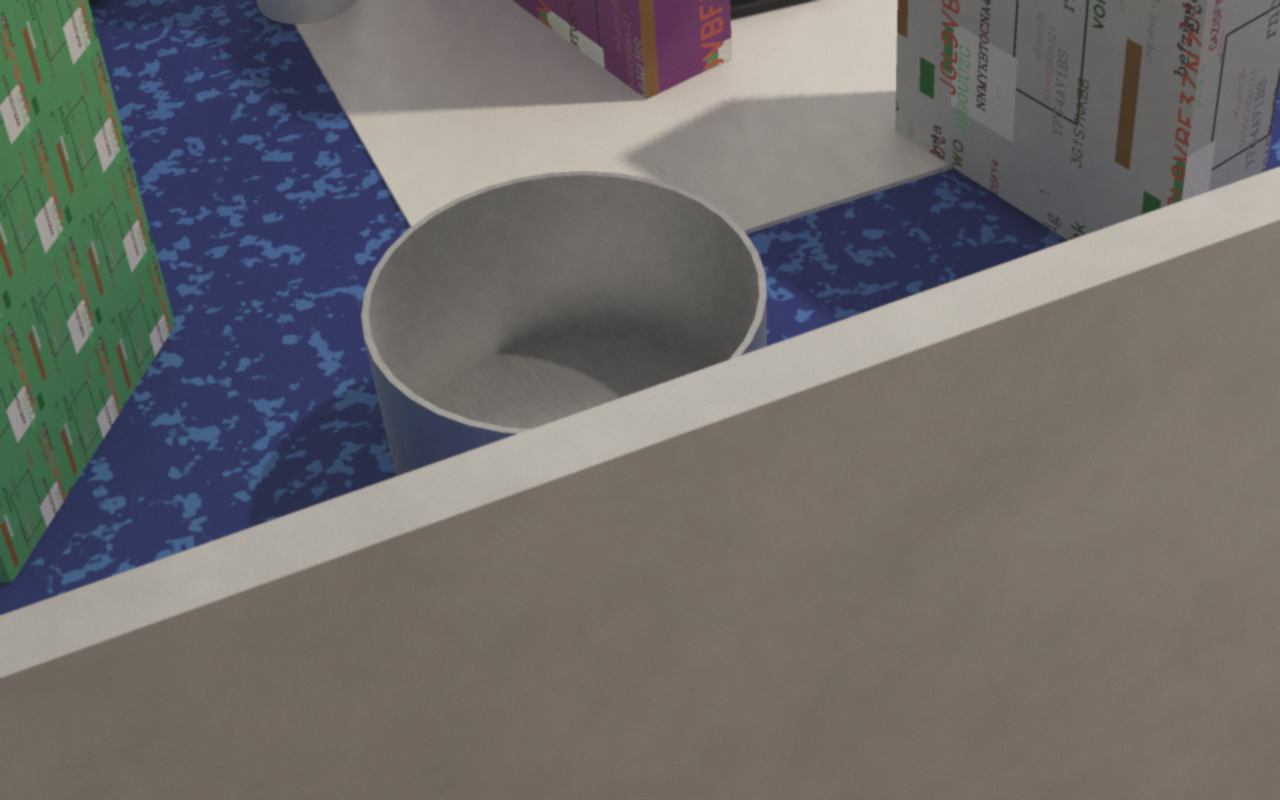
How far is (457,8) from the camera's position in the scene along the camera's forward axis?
1274mm

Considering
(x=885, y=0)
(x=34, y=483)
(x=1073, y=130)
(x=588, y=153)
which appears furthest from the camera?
(x=885, y=0)

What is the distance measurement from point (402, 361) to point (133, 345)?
0.141 metres

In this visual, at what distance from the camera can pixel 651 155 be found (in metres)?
1.161

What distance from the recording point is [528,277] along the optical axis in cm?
103.4

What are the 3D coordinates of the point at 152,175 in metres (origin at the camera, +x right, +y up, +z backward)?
(-0.256, 0.118, -1.180)

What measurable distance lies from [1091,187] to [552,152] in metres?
0.283

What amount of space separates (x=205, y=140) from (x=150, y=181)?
0.042 m

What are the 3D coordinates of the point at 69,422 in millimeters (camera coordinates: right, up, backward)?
(-254, -10, -999)

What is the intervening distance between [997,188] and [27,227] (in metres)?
0.469

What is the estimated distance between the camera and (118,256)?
102.2cm

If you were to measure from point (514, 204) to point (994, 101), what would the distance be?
0.247 metres

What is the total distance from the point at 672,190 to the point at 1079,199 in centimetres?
21.0

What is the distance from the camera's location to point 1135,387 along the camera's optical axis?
0.649 metres

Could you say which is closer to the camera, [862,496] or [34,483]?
[862,496]

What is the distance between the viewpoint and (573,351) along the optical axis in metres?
1.051

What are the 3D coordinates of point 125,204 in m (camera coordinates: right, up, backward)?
(-0.234, 0.089, -1.022)

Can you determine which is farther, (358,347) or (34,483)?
(358,347)

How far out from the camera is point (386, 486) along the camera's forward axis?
573mm

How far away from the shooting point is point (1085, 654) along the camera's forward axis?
0.724 metres

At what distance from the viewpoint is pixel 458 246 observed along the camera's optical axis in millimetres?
1004

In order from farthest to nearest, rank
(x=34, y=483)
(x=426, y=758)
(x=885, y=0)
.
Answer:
(x=885, y=0) > (x=34, y=483) > (x=426, y=758)
